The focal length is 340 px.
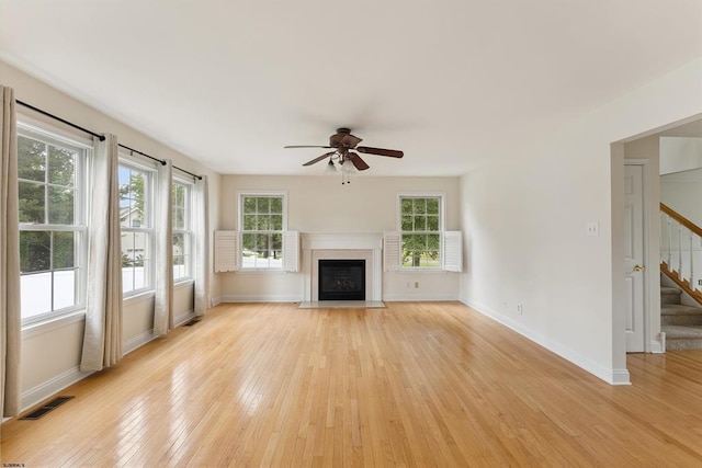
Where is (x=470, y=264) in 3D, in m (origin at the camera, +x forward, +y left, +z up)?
(6.28, -2.21, -0.57)

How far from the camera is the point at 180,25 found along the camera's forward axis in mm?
1918

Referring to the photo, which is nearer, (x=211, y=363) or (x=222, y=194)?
(x=211, y=363)

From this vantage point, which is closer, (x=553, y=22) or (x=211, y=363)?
(x=553, y=22)

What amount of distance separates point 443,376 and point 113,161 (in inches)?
146

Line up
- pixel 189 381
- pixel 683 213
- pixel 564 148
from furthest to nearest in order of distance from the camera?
1. pixel 683 213
2. pixel 564 148
3. pixel 189 381

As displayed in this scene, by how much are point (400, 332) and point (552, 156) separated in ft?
9.25

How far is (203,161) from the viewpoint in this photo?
541 cm

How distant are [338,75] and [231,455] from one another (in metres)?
2.59

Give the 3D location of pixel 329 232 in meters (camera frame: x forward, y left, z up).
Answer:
(6.50, 0.41, 0.02)

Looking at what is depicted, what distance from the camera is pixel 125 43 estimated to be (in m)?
2.09

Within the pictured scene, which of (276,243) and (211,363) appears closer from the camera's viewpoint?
(211,363)

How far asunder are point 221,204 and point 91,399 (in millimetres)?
4348

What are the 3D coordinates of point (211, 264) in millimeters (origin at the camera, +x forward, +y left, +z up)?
(6145, 2543, -559)

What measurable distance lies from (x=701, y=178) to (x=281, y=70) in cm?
668

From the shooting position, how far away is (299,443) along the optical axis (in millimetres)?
2086

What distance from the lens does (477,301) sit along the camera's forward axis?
5895mm

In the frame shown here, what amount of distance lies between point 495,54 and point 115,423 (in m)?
3.55

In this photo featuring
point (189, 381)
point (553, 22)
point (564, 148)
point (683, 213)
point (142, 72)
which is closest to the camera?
point (553, 22)

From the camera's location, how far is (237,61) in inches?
91.4

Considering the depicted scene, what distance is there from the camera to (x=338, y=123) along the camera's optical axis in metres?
3.52

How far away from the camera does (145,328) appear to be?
4102mm

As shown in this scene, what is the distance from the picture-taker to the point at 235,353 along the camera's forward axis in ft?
12.2
